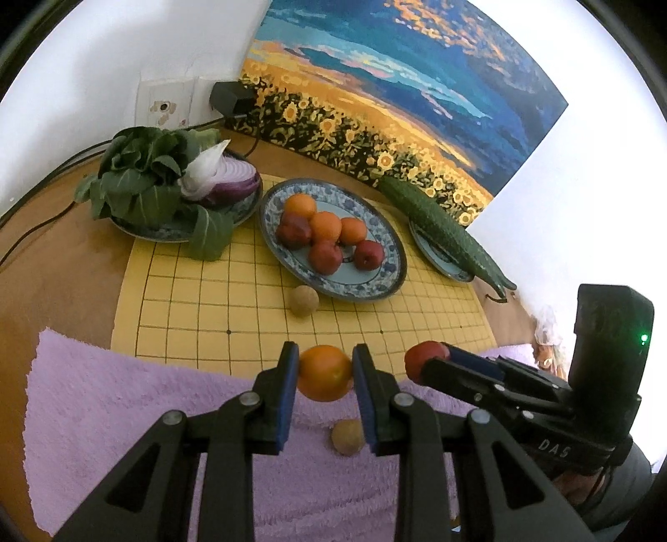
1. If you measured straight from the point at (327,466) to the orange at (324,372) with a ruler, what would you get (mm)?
Around 88 mm.
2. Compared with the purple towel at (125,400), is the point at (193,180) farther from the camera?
Yes.
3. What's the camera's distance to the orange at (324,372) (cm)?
I'd estimate 11 cm.
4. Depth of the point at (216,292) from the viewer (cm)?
19 cm from the camera.
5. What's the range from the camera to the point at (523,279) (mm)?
The depth is 448 mm.
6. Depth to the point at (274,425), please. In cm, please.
Around 7 cm.
